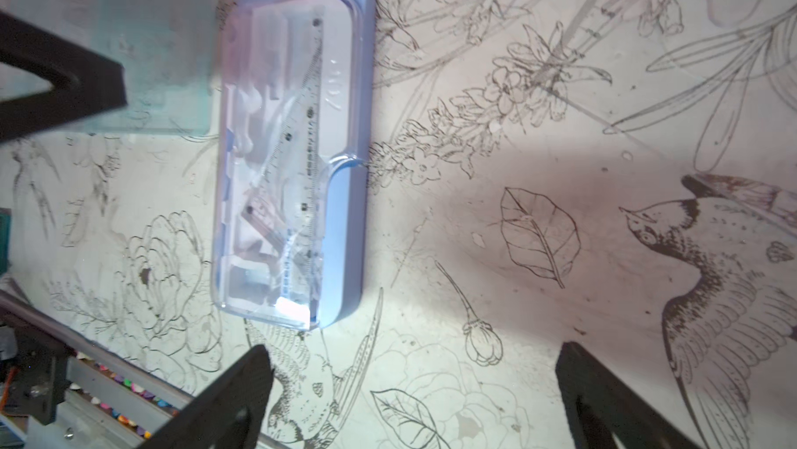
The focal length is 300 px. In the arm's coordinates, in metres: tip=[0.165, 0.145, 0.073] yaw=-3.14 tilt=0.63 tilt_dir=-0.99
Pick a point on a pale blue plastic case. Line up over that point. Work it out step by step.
Pale blue plastic case: at (343, 241)
Spot straight below the gripper: (462, 303)
Error right in the picture ≈ -0.061 m
Error up in the picture ≈ 0.029 m
Picture right, in the arm's axes = (cos(yaw), sin(yaw)) = (cos(-3.14), sin(-3.14)) = (-1.000, -0.002)
Picture up, in the arm's axes = (-sin(yaw), cos(yaw)) = (0.002, -1.000)
Move = error right · picture right + error up · picture up = -0.061 · (-1.000, -0.002) + 0.029 · (0.002, -1.000) = (0.061, -0.029) m
Goal = tip + move = (0.165, 0.145) + (0.061, -0.029) = (0.226, 0.116) m
Length of the move = √(0.061² + (-0.029)²) = 0.068 m
Lined up before the move (within 0.02 m)? 0.068 ≥ 0.02, so no
